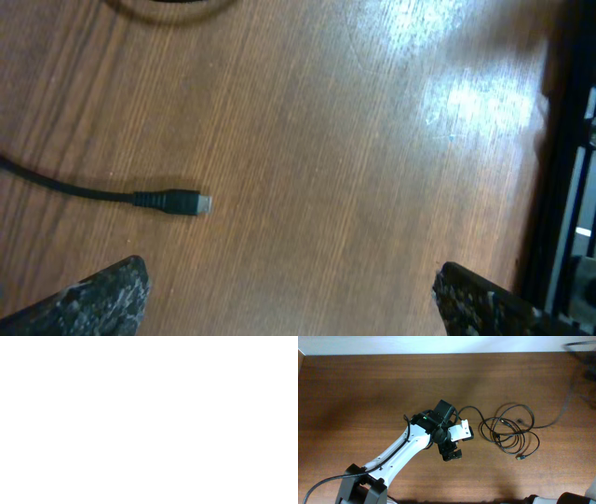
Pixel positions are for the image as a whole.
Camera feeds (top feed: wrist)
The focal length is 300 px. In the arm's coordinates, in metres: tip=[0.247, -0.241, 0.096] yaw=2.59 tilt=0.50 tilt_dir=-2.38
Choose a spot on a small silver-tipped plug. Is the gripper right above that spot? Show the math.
Small silver-tipped plug: pixel (178, 203)
Spot straight below the gripper: (274, 222)
Gap right in the image ≈ -0.060 m
Gap up in the image ≈ 0.014 m
Image right, in the arm's axes = (cos(yaw), sin(yaw)) = (cos(2.59), sin(2.59)) = (-0.852, 0.524)
Image up, in the arm's axes = (-sin(yaw), cos(yaw)) = (-0.524, -0.852)
Move = gap right * image right + gap up * image up = -0.060 * (-0.852, 0.524) + 0.014 * (-0.524, -0.852) = (0.044, -0.043) m
Target = tip + move = (0.247, -0.241) + (0.044, -0.043) = (0.291, -0.284) m
Length of the move = sqrt(0.044^2 + (-0.043)^2) = 0.062 m
Lined up (within 0.02 m)? 0.062 >= 0.02, so no
